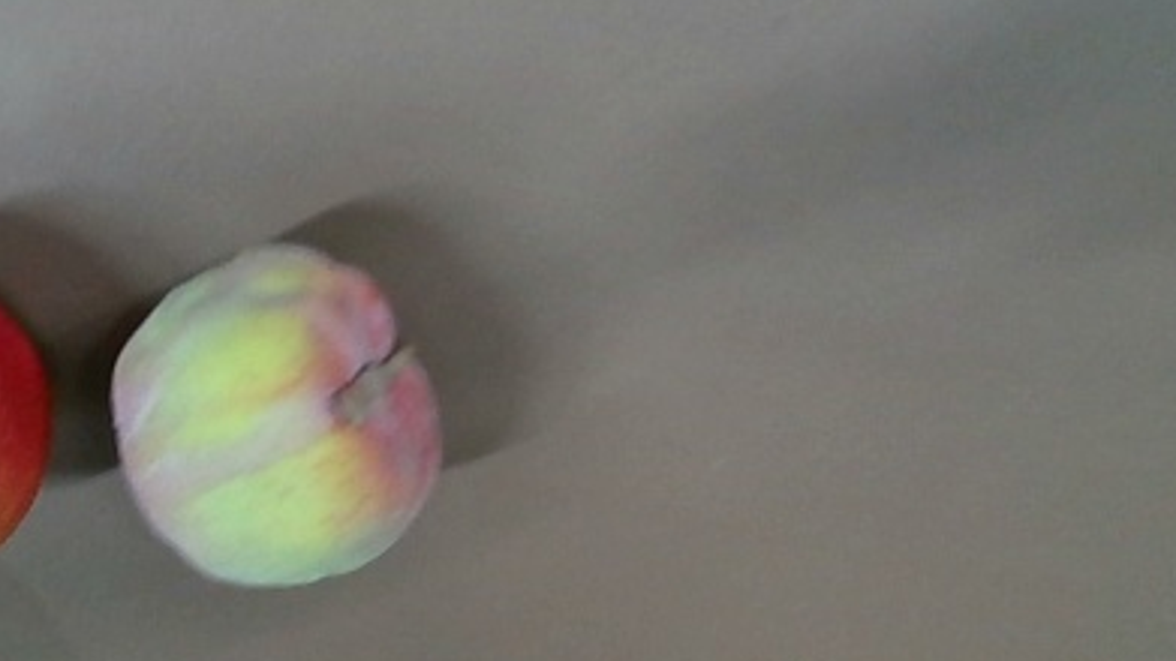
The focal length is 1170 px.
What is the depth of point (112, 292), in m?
0.308
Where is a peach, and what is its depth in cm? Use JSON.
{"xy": [278, 422], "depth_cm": 24.3}
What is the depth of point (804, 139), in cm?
29.3
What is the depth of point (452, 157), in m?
0.295
